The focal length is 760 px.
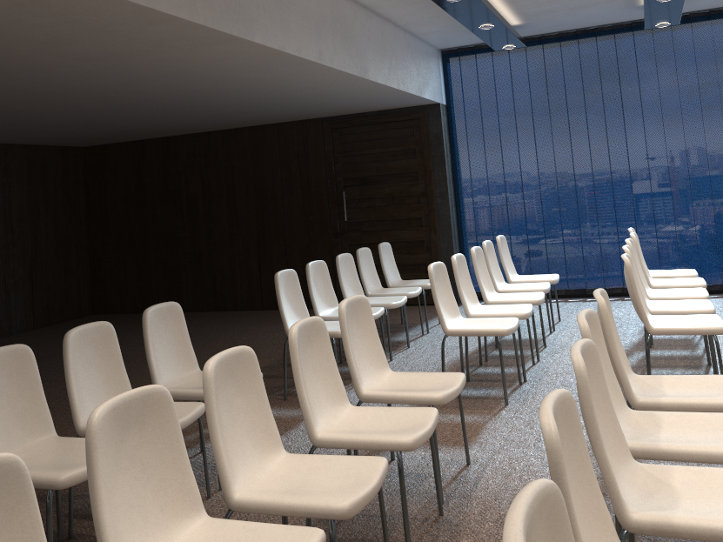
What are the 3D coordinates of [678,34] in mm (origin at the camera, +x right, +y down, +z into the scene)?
(3588, -2649, 8353)

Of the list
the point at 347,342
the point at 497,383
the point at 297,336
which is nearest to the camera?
the point at 297,336

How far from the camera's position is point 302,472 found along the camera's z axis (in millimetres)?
2877

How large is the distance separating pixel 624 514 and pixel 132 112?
263 inches

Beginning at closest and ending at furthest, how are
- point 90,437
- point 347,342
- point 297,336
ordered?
1. point 90,437
2. point 297,336
3. point 347,342

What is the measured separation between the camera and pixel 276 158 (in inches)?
395

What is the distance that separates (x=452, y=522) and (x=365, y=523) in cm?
38

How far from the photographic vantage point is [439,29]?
8.06 meters

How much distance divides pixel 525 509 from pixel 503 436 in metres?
3.32

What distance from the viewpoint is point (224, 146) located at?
10280 mm

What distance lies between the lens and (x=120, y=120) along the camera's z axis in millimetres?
8295

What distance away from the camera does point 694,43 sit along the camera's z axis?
326 inches

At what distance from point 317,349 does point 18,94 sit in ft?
13.2

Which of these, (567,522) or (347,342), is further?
(347,342)

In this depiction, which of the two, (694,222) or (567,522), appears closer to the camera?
(567,522)

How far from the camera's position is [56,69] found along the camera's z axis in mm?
5106

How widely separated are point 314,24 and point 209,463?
3.20m

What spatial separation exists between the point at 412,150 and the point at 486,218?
4.03 feet

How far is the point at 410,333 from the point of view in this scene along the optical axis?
7.86 m

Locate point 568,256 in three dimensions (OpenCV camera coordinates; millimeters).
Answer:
(2429, -184, 9110)

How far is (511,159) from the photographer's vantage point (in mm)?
9196

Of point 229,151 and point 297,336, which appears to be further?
point 229,151

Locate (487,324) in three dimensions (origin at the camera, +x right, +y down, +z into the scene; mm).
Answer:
(870, 359, 5439)
